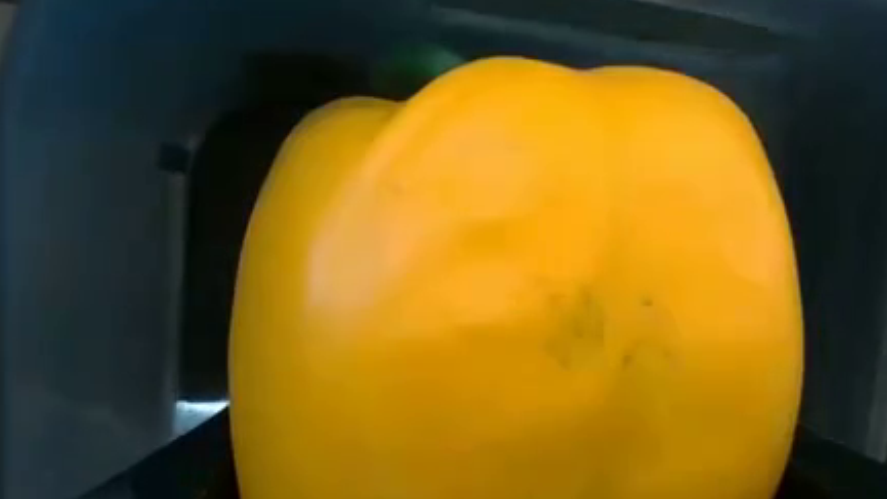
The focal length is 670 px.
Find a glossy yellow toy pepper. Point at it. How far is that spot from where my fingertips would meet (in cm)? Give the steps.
Where the fingertips would meet: pixel (500, 430), depth: about 10.9 cm
Glossy yellow toy pepper: pixel (514, 335), depth: about 6.9 cm
Ahead = object depth - fingertip depth = 6.9 - 10.9 = -4.0 cm
Right of the fingertips: about -0.2 cm
Down from the fingertips: about -1.7 cm
Total distance = sqrt(ahead^2 + right^2 + down^2) = sqrt((-4.0)^2 + (-0.2)^2 + (-1.7)^2) = 4.4 cm
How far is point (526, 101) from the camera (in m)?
0.073
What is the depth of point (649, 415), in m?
0.074
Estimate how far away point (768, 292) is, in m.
0.076
